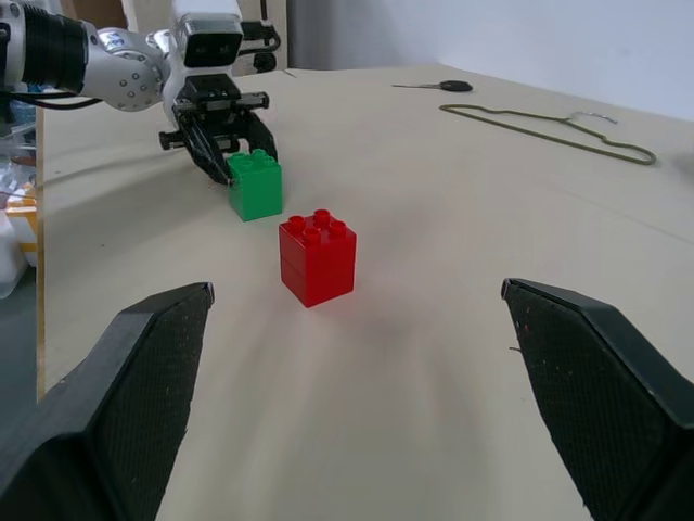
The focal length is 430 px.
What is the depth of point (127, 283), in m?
0.245
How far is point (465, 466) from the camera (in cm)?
15.4
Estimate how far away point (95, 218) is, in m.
0.307
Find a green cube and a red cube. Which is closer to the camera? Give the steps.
Green cube: pixel (256, 173), depth ≈ 29.6 cm
Red cube: pixel (317, 243), depth ≈ 21.5 cm
Comparison: 21.5 < 29.6
Answer: red cube
